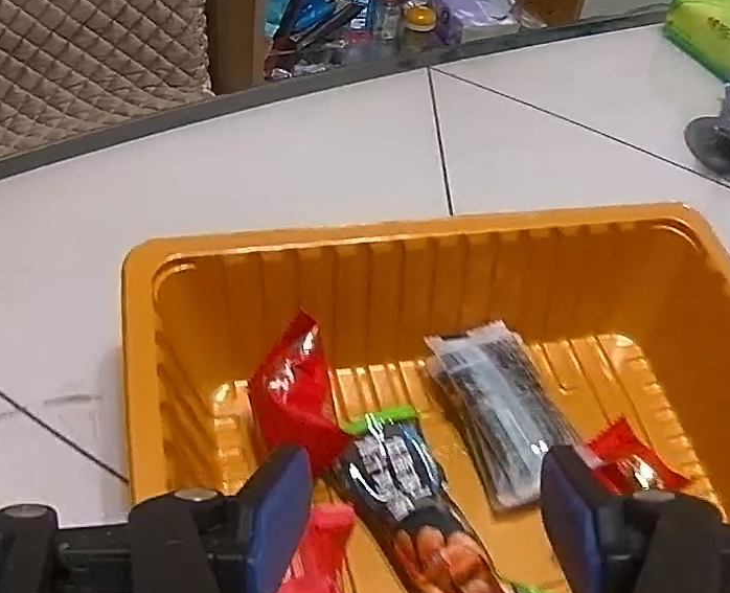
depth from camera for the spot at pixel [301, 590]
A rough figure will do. 261mm
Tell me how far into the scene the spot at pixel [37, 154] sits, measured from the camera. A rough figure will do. 455mm
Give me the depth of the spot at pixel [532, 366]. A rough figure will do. 354mm
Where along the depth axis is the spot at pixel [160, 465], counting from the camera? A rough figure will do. 249mm
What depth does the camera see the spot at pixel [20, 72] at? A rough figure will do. 958mm
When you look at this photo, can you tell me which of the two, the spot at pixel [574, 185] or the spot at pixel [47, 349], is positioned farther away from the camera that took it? the spot at pixel [574, 185]
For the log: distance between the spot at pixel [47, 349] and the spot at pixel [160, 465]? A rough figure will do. 142mm
